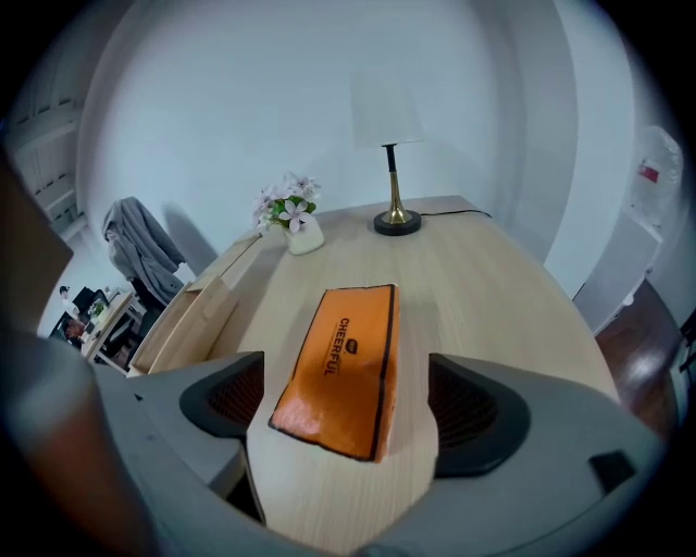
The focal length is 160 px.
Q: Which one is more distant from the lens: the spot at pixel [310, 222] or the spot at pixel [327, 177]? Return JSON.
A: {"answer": "spot at pixel [327, 177]"}
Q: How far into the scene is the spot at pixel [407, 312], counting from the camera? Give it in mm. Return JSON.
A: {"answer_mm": 215}
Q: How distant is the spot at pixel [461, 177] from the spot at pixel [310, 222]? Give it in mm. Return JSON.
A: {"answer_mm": 561}
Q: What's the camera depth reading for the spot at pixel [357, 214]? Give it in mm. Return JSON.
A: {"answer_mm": 529}
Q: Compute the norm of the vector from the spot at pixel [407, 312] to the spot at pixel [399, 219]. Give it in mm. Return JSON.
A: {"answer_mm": 254}
